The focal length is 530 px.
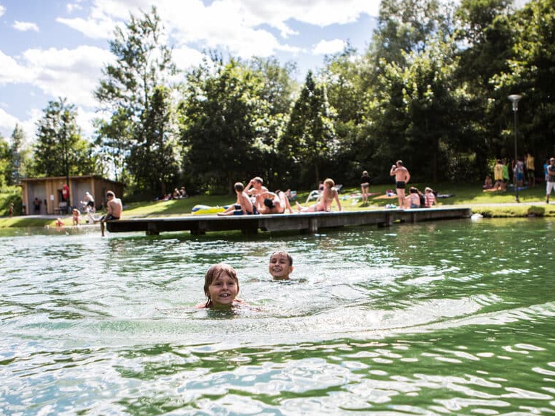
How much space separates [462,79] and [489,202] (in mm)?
18799

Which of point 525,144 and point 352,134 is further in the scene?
point 352,134

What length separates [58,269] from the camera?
36.1 ft

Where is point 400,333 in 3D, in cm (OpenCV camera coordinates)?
(123, 126, 531)

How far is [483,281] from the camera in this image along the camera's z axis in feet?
26.0

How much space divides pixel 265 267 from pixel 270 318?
4287mm

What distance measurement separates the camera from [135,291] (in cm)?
807

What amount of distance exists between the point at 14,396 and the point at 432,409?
9.78 feet

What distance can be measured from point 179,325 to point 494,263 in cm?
640

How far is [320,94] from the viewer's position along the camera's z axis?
40.6 metres

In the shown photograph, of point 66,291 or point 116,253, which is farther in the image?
point 116,253

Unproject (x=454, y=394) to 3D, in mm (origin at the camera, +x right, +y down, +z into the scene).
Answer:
(1230, 1302, 3699)

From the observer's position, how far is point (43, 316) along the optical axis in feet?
21.1

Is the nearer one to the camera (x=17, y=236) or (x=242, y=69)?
(x=17, y=236)

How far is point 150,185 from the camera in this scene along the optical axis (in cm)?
5288

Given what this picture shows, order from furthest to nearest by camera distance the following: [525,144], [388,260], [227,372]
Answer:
[525,144], [388,260], [227,372]

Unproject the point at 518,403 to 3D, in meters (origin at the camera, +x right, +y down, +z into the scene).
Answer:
(1.60, 1.30, 3.54)

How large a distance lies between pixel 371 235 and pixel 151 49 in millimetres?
41024

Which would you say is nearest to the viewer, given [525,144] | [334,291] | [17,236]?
[334,291]

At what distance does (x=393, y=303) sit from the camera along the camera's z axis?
6.61 m

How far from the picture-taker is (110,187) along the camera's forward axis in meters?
49.0

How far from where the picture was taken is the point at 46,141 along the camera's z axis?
55.6 metres

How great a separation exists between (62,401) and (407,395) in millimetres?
2450
